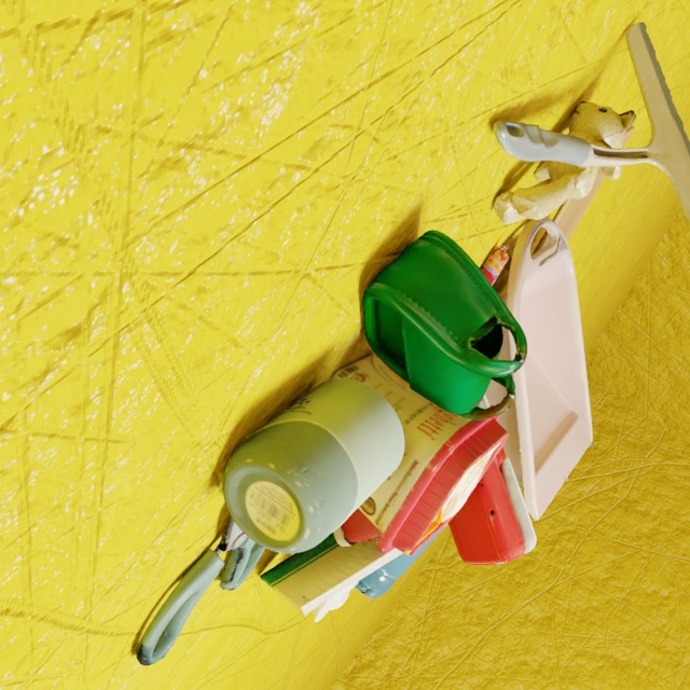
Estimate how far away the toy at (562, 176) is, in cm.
85.9
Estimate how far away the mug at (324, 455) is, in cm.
66.4
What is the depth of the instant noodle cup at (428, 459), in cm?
75.9
